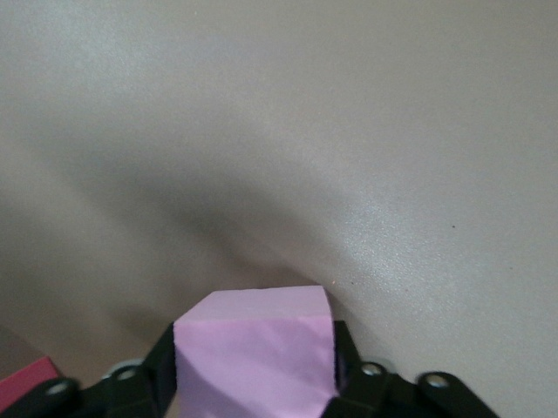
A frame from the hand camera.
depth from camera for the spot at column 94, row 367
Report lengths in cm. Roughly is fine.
In this image, the depth of the spot at column 94, row 367 is roughly 19 centimeters.

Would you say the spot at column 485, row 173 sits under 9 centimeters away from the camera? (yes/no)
no

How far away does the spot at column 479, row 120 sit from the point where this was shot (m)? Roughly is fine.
From where the picture was taken, the spot at column 479, row 120 is about 0.18 meters away.

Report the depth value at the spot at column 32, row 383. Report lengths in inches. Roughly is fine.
The distance between the lens and the spot at column 32, row 383 is 7 inches.

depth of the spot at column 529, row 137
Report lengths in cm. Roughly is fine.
The camera sees the spot at column 529, row 137 at a depth of 18 centimeters.

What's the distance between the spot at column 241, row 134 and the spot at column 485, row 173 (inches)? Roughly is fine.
A straight line from the spot at column 241, row 134 to the spot at column 485, row 173 would be 5 inches long.

